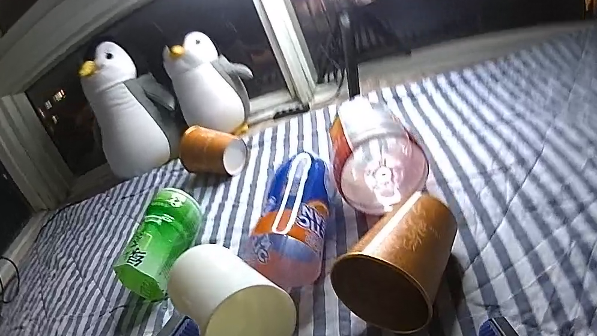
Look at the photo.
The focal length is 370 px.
If the wrist camera were aimed at the green bottle at pixel 170,225, which way should it pan to aim at the gold paper cup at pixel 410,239, right or left?
right
Turning the photo upside down by spinning it 180 degrees, on which side would the gold paper cup appear, right or left?
left
If the camera's view of one object were obstructed by the other after lining them up, which would be doing the obstructing, the gold paper cup or the green bottle at pixel 170,225?
the gold paper cup
